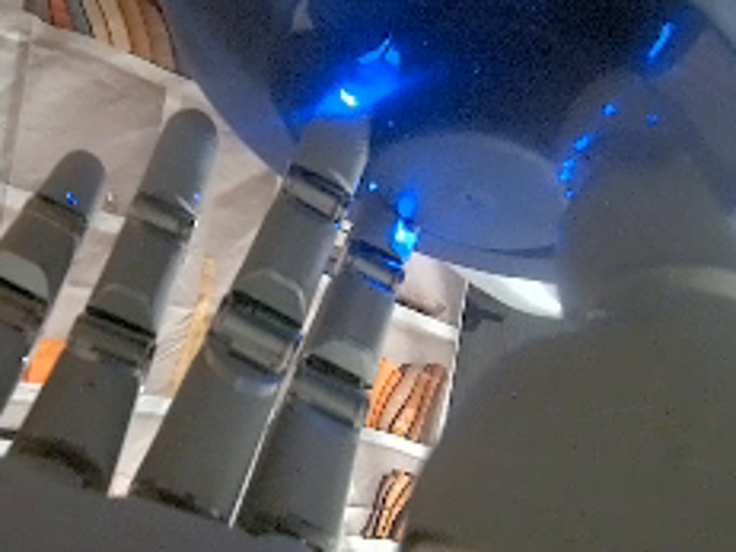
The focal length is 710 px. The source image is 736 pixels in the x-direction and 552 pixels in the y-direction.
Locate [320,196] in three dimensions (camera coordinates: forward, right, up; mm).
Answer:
(128, -9, 13)

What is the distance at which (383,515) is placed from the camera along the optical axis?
0.987 meters

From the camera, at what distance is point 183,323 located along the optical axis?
0.734 metres

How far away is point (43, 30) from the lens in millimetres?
636

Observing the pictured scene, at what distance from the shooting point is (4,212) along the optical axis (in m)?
0.601

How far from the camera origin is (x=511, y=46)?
0.127 metres

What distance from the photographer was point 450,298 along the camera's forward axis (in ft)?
3.505

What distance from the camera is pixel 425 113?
135mm

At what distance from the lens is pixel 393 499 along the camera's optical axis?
3.293ft

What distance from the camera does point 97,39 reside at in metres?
0.675

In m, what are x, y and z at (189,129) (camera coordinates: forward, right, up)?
(0.149, -0.038, 0.028)
